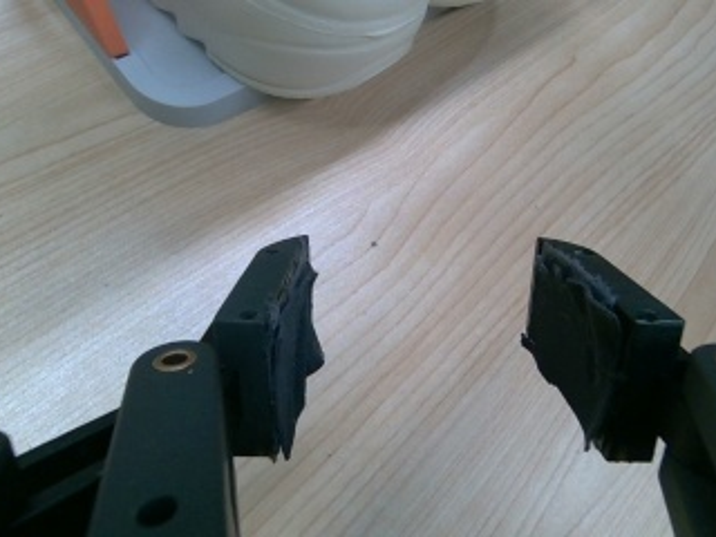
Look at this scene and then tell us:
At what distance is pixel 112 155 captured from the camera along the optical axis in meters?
0.17

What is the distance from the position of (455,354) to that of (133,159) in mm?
136

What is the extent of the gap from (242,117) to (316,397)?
0.11 meters

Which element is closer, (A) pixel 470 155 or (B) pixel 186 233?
(B) pixel 186 233

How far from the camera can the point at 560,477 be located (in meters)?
0.17

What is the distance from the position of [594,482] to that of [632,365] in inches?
5.11

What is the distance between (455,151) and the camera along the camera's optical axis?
21.2 centimetres

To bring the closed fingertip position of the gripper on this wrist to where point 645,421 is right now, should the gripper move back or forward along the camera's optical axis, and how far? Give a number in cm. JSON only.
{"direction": "back", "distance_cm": 3.7}

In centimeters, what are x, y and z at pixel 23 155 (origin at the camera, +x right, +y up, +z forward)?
(-11.2, 3.8, 16.5)

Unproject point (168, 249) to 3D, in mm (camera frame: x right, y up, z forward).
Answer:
(-64, 6, 166)

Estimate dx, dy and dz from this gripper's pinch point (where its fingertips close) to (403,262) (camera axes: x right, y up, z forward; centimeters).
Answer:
(0.4, 0.9, 7.4)

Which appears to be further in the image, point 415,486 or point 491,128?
point 491,128

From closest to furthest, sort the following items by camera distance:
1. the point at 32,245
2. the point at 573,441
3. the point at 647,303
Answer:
the point at 647,303, the point at 32,245, the point at 573,441

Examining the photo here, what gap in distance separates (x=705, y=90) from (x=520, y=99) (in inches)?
5.23

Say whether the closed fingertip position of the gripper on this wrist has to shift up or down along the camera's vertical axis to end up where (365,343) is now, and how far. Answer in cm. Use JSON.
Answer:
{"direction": "down", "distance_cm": 2.0}

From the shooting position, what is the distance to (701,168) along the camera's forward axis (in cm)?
25.0

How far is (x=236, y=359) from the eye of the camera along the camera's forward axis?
0.246 feet

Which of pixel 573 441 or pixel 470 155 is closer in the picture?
pixel 573 441

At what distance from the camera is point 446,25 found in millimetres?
238

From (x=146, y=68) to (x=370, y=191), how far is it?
93mm

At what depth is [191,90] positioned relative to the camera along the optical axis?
177mm

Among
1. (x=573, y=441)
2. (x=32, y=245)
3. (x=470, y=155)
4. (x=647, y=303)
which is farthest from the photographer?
(x=470, y=155)

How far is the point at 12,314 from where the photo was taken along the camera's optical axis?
0.15 meters

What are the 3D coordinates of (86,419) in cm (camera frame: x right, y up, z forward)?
(-7.9, -4.4, 14.3)

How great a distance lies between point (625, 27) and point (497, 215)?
167 mm

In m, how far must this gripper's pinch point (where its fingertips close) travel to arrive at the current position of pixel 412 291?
0.07

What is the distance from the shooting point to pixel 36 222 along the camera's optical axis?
158 mm
